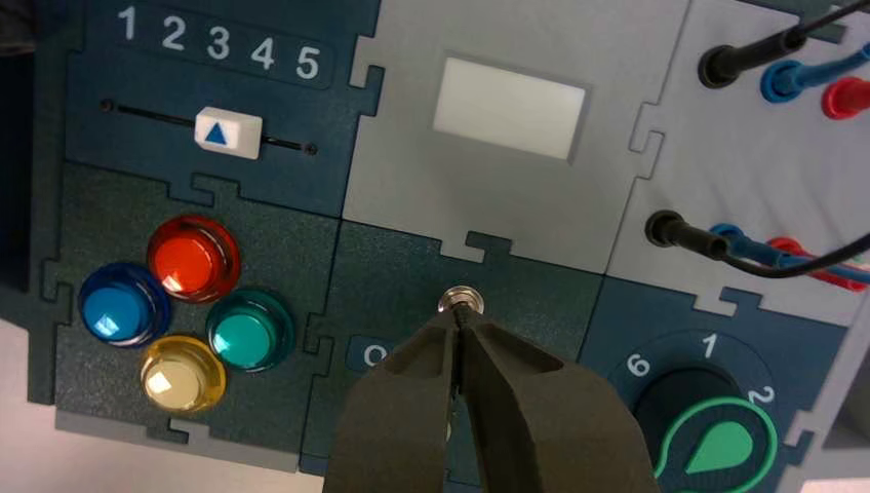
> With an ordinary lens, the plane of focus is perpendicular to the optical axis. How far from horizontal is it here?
13°.
